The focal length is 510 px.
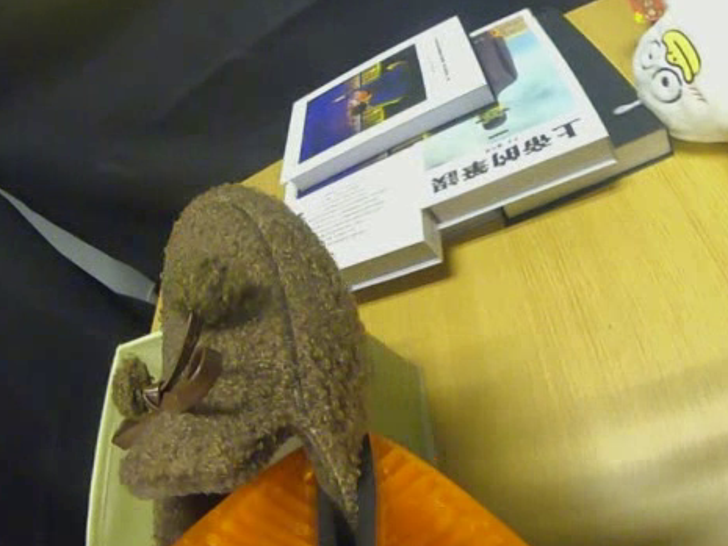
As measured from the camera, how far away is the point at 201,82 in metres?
0.705

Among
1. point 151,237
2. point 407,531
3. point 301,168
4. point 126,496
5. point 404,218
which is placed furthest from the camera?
point 151,237

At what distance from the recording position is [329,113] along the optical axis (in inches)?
20.88

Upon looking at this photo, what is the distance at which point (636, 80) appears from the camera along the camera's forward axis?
36.9 centimetres

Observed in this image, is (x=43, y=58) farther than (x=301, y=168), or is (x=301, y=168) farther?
(x=43, y=58)

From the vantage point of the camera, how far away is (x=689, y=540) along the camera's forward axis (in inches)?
9.04

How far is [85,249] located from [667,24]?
1.057m

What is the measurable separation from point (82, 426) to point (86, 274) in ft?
1.138

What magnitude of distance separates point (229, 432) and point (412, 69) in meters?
0.469

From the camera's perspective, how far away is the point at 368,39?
26.38 inches

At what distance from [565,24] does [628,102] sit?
187 mm

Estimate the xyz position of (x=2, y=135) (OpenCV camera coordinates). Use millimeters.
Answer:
(-653, -275, 729)

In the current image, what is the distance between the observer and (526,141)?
381 mm

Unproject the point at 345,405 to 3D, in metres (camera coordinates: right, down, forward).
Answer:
(-0.005, 0.039, 0.128)

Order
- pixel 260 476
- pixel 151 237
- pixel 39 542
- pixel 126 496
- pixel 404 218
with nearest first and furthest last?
pixel 260 476, pixel 126 496, pixel 404 218, pixel 39 542, pixel 151 237

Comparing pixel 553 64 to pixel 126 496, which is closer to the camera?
pixel 126 496

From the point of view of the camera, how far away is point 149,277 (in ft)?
3.462

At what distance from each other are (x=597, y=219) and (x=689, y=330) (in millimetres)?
134

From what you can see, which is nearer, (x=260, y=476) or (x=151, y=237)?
(x=260, y=476)

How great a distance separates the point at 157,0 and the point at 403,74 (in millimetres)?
404

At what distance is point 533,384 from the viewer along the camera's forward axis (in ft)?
1.162

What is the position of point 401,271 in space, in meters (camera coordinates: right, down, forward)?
(0.032, -0.001, 0.429)

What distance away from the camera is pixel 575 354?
347 mm
